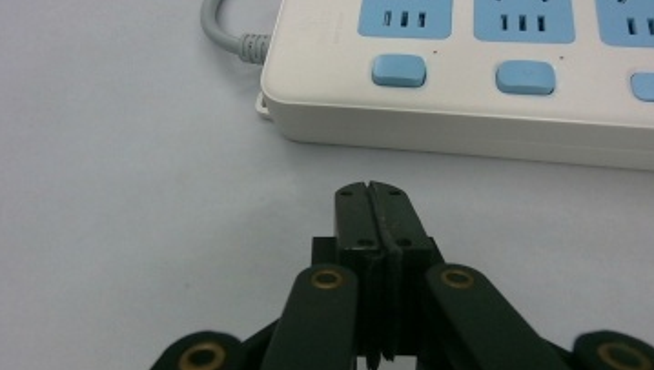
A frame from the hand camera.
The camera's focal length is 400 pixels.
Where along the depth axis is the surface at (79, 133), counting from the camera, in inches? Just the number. 7
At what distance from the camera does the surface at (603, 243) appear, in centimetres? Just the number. 14
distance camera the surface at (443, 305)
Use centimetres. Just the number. 6
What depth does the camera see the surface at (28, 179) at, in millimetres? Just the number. 178
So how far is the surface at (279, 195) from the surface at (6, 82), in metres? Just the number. 0.16
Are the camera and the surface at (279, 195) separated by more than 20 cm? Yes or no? no
